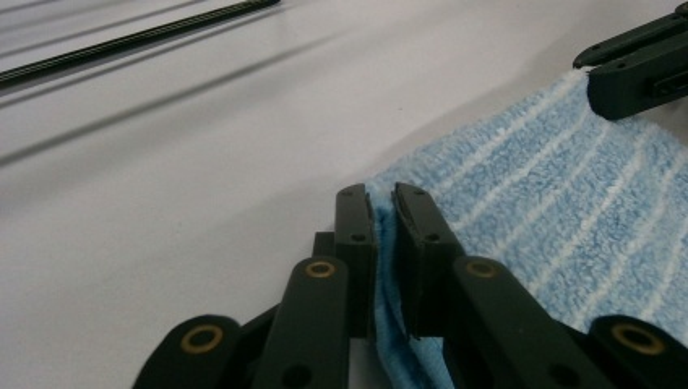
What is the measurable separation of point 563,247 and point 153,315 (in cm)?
12.2

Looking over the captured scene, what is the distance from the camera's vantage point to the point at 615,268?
0.367ft

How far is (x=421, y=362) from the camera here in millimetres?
83

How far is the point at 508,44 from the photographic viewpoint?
17.4 centimetres

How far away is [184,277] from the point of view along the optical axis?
98 mm

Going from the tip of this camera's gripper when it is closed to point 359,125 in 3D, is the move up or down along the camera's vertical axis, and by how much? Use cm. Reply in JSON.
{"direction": "up", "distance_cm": 3.3}

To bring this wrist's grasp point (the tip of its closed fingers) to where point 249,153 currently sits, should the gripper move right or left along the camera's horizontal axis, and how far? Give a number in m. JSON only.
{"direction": "left", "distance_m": 0.042}

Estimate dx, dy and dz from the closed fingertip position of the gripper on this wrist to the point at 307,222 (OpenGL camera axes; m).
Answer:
(-0.022, -0.003, 0.000)

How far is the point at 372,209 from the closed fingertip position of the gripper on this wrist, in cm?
2.0

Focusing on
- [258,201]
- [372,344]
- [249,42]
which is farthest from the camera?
[249,42]

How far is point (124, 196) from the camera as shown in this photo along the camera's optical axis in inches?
4.05

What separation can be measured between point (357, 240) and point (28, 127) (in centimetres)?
10.6

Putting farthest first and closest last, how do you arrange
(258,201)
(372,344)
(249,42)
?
(249,42)
(258,201)
(372,344)

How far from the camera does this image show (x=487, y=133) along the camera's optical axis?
0.13 metres

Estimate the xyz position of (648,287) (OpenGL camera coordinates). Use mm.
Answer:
(98, -30, -111)

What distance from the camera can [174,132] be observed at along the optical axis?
0.12 meters

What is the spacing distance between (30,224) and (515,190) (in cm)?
14.4

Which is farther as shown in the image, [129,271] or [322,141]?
[322,141]

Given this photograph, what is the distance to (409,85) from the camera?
0.484ft

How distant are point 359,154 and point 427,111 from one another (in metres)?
0.04

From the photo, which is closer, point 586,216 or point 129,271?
point 129,271

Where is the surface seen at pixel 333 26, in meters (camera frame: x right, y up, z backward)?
(-0.004, 0.072, -0.151)

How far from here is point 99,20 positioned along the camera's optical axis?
0.12m

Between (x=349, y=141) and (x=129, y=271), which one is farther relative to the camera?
(x=349, y=141)

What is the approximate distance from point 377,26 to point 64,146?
128mm

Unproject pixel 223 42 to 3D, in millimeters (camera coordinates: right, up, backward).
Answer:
(-46, 58, -134)

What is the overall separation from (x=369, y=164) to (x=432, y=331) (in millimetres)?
65
